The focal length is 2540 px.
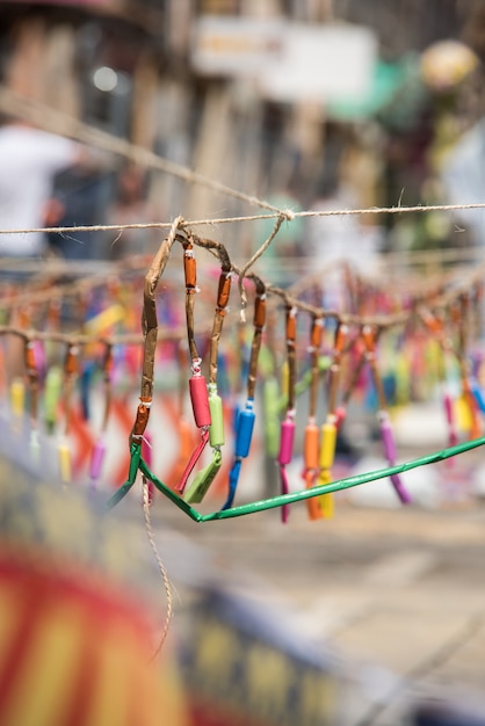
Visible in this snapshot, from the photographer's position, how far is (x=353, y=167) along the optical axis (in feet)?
178

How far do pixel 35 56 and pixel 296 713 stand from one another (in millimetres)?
18895

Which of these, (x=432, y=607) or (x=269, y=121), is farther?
(x=269, y=121)

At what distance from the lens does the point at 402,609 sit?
14690 millimetres

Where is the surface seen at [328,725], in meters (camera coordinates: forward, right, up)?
(8.83, 0.30, -1.26)

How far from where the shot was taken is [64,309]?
15158mm

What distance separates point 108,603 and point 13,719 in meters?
0.75

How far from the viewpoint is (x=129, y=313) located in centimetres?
1110

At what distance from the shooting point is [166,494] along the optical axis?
427cm

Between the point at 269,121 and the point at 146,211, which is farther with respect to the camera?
the point at 269,121

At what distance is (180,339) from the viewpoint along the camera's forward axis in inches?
313

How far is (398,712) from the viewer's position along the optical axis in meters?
10.3

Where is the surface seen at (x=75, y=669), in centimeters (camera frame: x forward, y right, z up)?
(552, -36, -67)

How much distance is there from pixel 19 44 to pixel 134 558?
816 inches

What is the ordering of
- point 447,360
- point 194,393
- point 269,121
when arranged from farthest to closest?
point 269,121 > point 447,360 > point 194,393

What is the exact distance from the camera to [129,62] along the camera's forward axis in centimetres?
3120

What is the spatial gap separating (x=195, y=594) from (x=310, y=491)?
9.88ft

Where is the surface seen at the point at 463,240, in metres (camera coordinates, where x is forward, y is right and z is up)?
(27.17, 2.37, 1.31)

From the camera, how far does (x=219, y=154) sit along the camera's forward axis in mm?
37545

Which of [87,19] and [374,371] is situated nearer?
[374,371]

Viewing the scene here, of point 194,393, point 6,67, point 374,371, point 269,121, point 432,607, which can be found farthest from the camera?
point 269,121

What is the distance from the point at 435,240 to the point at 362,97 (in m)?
17.1

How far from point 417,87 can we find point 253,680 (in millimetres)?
27401
